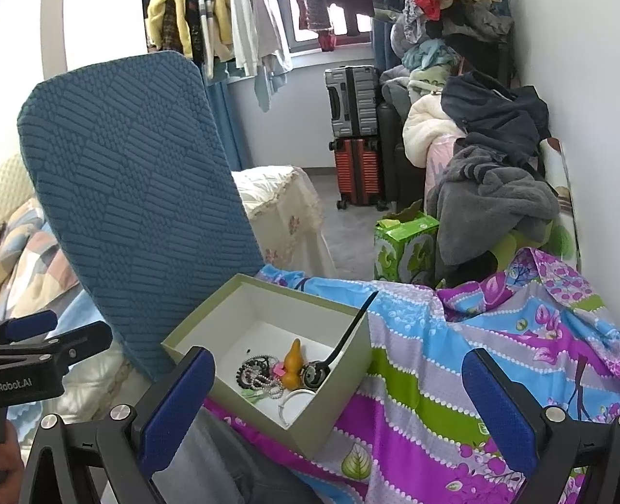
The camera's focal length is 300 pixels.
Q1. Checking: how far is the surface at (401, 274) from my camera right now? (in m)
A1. 0.86 m

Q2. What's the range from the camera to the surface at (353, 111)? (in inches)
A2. 57 in

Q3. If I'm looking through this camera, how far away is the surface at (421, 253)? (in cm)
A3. 86 cm

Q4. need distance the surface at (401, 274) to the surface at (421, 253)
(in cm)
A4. 9 cm

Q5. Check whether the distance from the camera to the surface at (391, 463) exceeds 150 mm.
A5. yes

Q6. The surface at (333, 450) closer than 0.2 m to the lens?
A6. no

